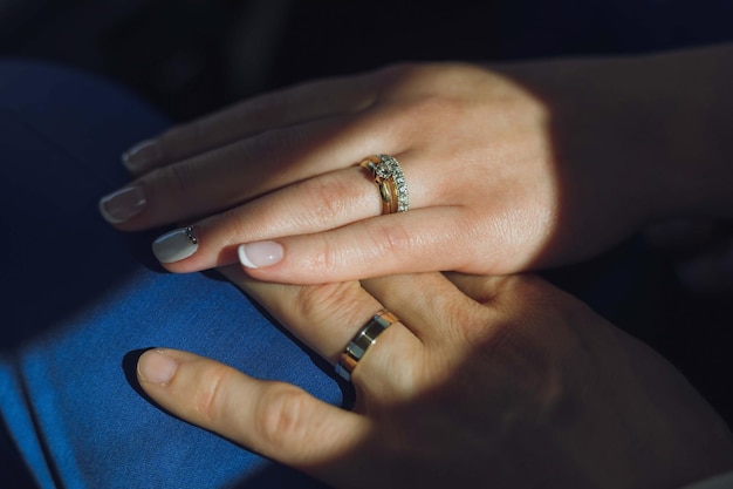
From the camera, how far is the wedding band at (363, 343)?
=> Maybe 12.4 in.
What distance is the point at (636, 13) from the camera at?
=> Somewhere near 16.7 in.
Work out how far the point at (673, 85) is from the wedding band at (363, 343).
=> Roughly 5.4 in.
